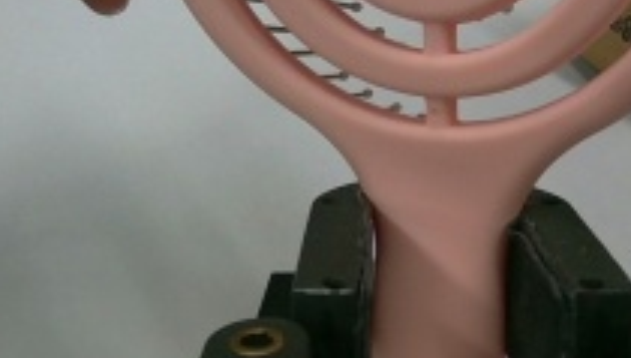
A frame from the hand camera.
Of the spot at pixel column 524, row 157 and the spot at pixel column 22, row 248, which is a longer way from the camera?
spot at pixel column 22, row 248
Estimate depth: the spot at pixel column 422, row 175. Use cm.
8.3
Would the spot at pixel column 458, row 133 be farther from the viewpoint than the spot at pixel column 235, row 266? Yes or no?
No.
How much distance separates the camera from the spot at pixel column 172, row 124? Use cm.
29.6
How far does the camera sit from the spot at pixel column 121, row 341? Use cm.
22.7
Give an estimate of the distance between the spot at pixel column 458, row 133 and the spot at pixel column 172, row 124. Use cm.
23.1
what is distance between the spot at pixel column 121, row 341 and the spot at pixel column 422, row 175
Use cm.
17.3
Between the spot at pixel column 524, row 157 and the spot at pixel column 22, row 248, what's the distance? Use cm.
23.3
